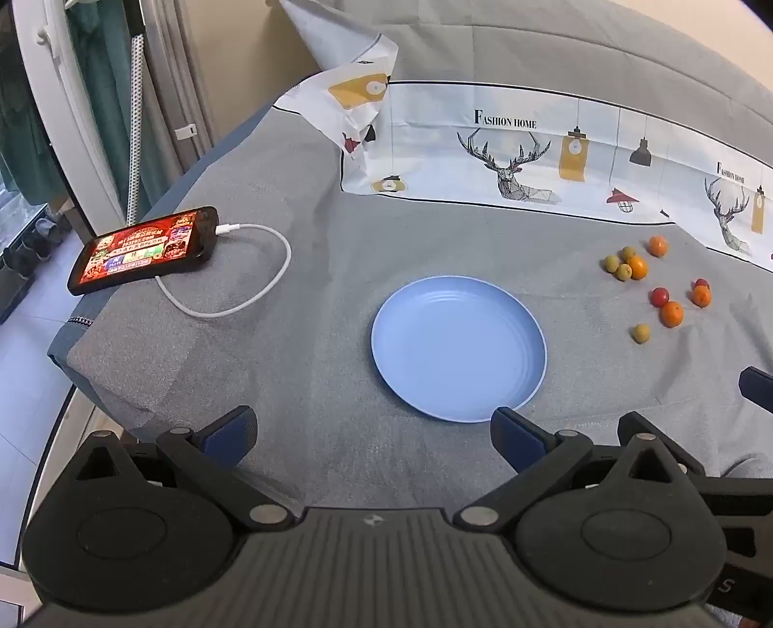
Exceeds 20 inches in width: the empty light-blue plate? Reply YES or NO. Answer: NO
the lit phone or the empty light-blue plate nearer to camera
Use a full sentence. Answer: Comparing the lit phone and the empty light-blue plate, the smaller distance from the camera belongs to the lit phone.
